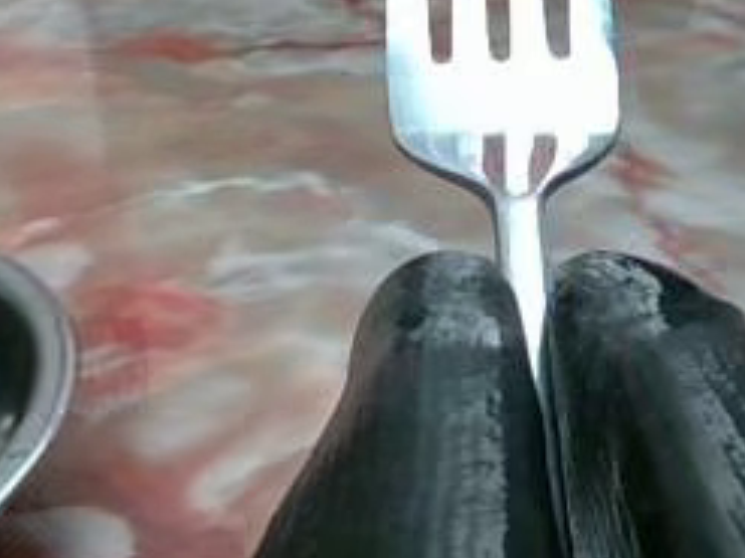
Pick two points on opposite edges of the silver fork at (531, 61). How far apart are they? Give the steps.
True size ≈ 2.3 cm
Edge pixels: (387, 74), (612, 55)
Size in pixels = √((612 − 387)² + (74 − 55)²) = 226 px
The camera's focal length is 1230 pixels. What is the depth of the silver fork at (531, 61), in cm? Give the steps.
Depth = focal length × true size / size in pixels = 1230 × 2.3 / 226 = 12.5 cm
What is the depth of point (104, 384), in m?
0.333
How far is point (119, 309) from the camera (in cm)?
37.2
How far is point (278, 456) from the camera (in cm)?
30.4
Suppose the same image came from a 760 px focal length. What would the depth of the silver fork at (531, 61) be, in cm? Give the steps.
Depth = focal length × true size / size in pixels = 760 × 2.3 / 226 = 7.7 cm
